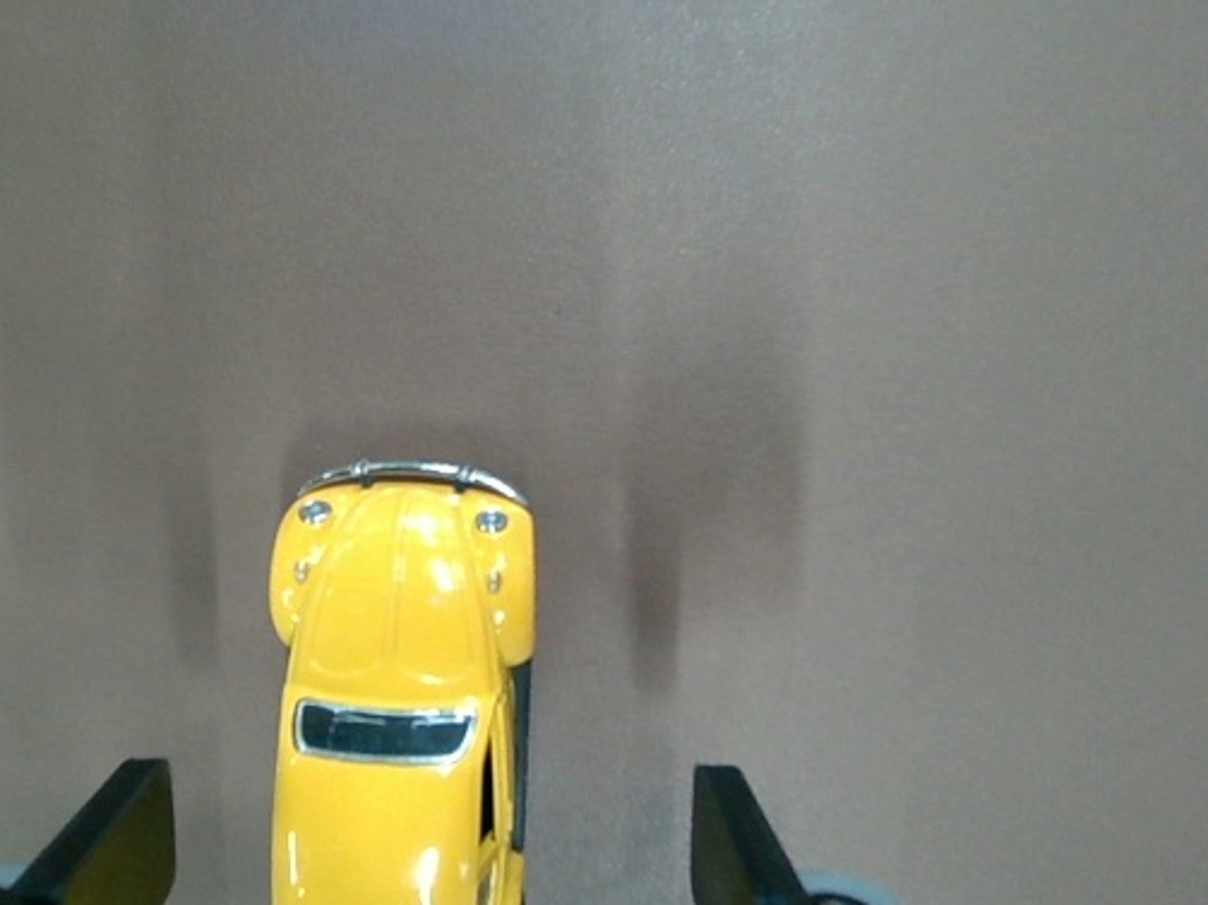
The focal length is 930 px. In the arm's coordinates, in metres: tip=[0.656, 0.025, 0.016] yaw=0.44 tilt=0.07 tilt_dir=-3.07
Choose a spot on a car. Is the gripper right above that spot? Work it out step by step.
Car: pixel (399, 738)
Where the gripper would land: (441, 788)
Gap right in the picture ≈ -0.005 m
Gap up in the picture ≈ 0.012 m
Picture right, in the arm's axes = (cos(yaw), sin(yaw)) = (cos(0.44), sin(0.44)) = (0.905, 0.426)
Picture up, in the arm's axes = (-sin(yaw), cos(yaw)) = (-0.426, 0.905)
Move = gap right * picture right + gap up * picture up = -0.005 * (0.905, 0.426) + 0.012 * (-0.426, 0.905) = (-0.010, 0.009) m
Target = tip + move = (0.656, 0.025) + (-0.010, 0.009) = (0.646, 0.034) m
Length of the move = sqrt((-0.010)^2 + 0.009^2) = 0.013 m
Lined up (within 0.02 m)? 0.013 < 0.02, so yes
